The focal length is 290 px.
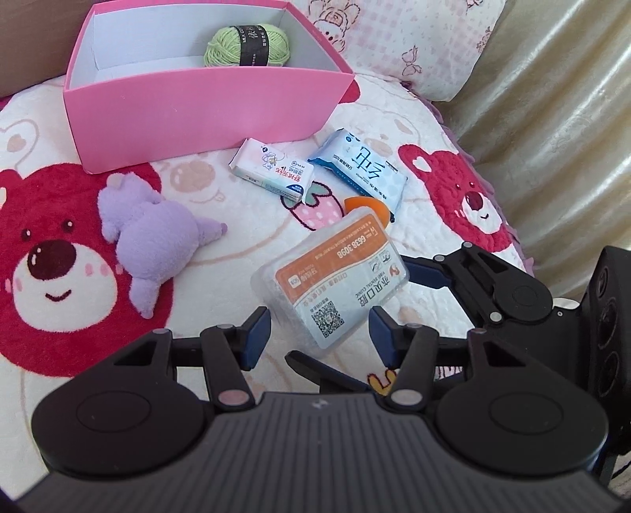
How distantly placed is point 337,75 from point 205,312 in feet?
0.848

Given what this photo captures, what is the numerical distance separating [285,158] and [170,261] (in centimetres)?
16.4

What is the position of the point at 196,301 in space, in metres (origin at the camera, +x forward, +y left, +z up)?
(0.225, 0.099, -0.048)

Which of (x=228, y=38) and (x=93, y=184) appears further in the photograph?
(x=228, y=38)

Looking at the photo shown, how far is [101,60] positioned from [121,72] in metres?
0.040

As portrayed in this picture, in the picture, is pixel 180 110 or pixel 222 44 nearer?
pixel 180 110

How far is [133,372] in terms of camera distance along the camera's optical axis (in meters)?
0.061

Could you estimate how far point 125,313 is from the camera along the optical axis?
0.193 metres

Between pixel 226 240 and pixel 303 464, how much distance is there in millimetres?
238

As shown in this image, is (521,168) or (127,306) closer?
(127,306)

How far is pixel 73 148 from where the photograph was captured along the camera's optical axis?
224mm

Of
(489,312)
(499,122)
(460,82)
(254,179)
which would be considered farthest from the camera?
(499,122)

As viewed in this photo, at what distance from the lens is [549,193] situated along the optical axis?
57.1 centimetres

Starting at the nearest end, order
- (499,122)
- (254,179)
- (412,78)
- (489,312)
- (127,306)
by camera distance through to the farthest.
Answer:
1. (489,312)
2. (127,306)
3. (254,179)
4. (412,78)
5. (499,122)

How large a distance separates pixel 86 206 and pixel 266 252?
0.183m

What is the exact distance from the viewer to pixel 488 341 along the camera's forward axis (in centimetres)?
8.2

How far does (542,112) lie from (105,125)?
2.979ft

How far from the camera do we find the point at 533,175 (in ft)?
1.993

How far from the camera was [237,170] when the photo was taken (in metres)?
0.291

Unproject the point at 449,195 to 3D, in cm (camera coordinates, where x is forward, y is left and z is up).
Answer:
(41.9, -20.3, 7.3)

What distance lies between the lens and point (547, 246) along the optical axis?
59.6 centimetres

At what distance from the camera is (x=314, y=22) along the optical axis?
0.377 m

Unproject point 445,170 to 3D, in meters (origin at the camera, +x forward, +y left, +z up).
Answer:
(0.452, -0.213, 0.122)
